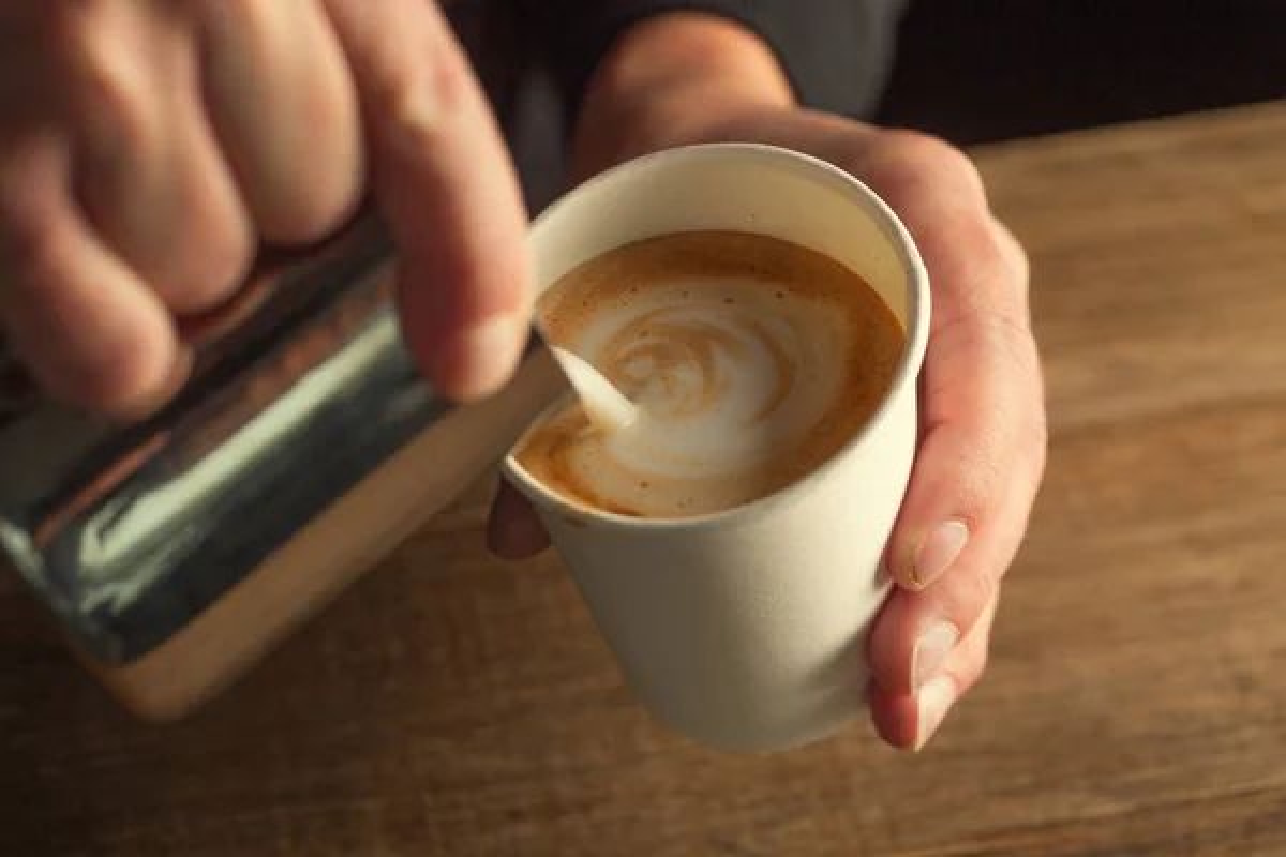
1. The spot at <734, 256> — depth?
44.1 centimetres.
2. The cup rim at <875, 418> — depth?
36.1 centimetres.
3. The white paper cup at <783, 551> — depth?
36.8 centimetres.
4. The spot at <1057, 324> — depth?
50.2 centimetres.
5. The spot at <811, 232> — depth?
42.8 centimetres.
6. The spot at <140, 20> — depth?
28.3 centimetres.
